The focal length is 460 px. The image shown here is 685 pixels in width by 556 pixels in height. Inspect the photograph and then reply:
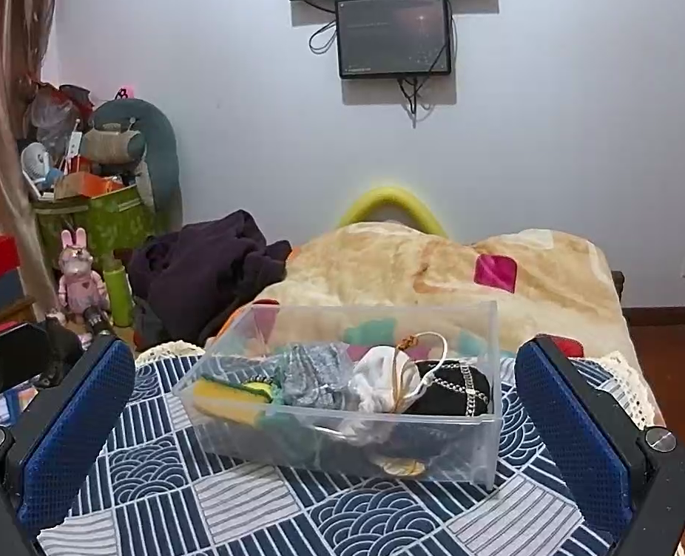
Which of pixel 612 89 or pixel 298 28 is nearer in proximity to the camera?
pixel 612 89

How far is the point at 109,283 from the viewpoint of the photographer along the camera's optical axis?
3.611ft

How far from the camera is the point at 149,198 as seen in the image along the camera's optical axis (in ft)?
5.728

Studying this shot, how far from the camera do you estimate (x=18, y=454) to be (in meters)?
0.063

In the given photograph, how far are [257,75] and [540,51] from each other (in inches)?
42.29

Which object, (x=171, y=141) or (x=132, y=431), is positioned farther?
(x=171, y=141)

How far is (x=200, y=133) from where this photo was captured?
5.895 feet

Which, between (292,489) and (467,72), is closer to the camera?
(292,489)

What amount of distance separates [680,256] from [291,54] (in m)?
1.750

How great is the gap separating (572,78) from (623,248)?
677mm

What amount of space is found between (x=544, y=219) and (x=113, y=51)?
6.587 ft

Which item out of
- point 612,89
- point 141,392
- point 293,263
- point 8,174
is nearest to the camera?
point 141,392

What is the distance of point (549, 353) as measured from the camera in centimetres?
10.2

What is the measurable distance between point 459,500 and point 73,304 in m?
1.150

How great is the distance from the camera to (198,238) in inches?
38.05

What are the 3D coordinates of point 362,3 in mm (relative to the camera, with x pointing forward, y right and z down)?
(1366, 76, -934)

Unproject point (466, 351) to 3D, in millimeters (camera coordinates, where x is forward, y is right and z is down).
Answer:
(444, 123, 75)

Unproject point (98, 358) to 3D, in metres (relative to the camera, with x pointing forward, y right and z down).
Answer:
(0.093, -0.055, 0.020)

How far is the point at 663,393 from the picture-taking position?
125.5cm

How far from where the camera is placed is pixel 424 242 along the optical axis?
0.956 metres

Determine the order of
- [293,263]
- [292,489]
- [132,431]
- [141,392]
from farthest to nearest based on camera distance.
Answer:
[293,263] > [141,392] > [132,431] > [292,489]

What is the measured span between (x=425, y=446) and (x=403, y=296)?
1.777 feet

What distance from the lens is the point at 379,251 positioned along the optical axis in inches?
37.14
